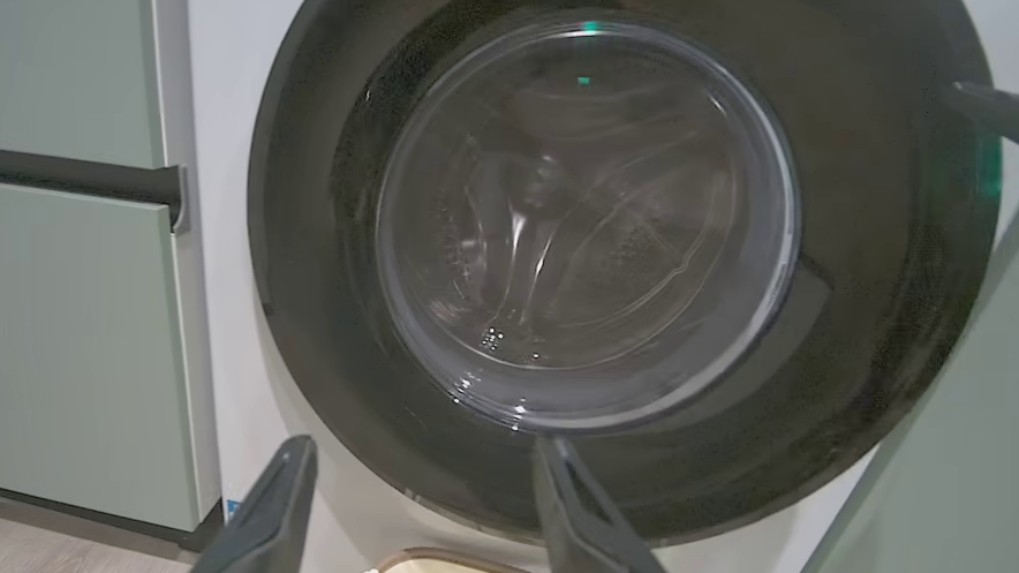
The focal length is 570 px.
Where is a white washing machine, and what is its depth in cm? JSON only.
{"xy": [549, 146], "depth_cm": 42.3}
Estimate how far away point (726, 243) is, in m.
0.42
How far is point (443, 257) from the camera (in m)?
0.48
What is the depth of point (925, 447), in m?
0.45
